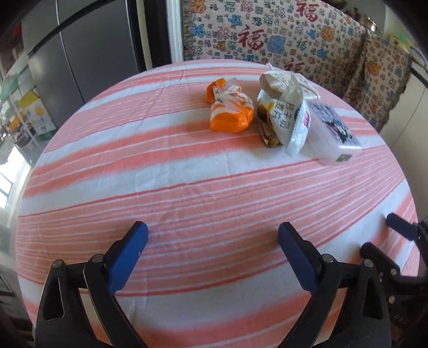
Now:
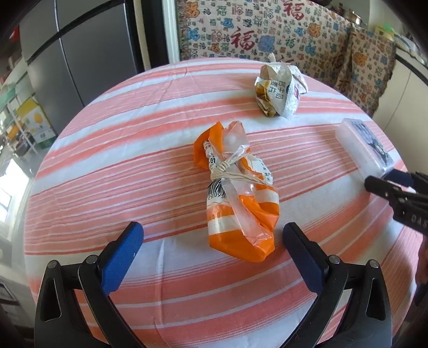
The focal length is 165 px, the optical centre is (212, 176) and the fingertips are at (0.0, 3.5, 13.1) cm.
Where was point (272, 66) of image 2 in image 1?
[279, 77]
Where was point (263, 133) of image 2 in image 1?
[258, 174]
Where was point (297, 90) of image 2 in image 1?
[308, 115]
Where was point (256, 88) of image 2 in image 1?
[258, 105]
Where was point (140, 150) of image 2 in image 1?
[115, 186]
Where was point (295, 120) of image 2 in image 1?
[301, 151]
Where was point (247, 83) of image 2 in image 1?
[250, 93]
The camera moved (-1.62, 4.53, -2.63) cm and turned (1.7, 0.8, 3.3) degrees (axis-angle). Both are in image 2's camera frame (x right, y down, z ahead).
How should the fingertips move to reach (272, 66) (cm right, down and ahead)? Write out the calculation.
Match in image 1: (279, 77)
Lens distortion: too large to triangulate
Depth by eye ≈ 19.4 cm
Right of the camera ≈ 9.0 cm
Down from the camera ≈ -16.4 cm
From the fingertips = (right, down, depth) - fingertips = (9.0, -16.4, 19.4) - (0.0, 3.5, 13.1) = (9.0, -19.9, 6.3) cm
Between the fingers? no
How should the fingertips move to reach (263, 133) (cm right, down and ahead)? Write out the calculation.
Match in image 1: (258, 174)
Lens distortion: small
Corrected for the turn = (258, 174) rotated by (-1.7, -0.8, -3.3) degrees = (255, 176)
Disparity in y = 176 - 133 = 43 px
Pixels from centre = 176 - 176 = 0 px
Depth = (focal length · move down - pixels from centre · move ahead) / disparity = (165 · 4.53 - 0 · (-2.63)) / 43 = (747.45 - 0) / 43 = 747.45 / 43 = 17.4 cm
Right of the camera ≈ 5.7 cm
Down from the camera ≈ -4.7 cm
From the fingertips = (right, down, depth) - fingertips = (5.7, -4.7, 17.4) - (0.0, 3.5, 13.1) = (5.7, -8.2, 4.3) cm
Between the fingers? no
